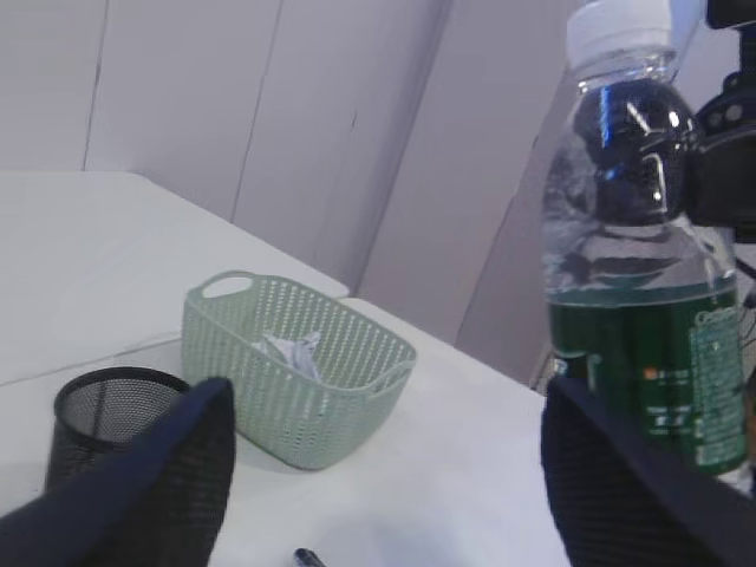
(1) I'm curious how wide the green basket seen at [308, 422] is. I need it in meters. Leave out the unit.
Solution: 0.207
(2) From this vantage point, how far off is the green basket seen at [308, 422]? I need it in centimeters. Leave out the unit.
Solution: 47.5
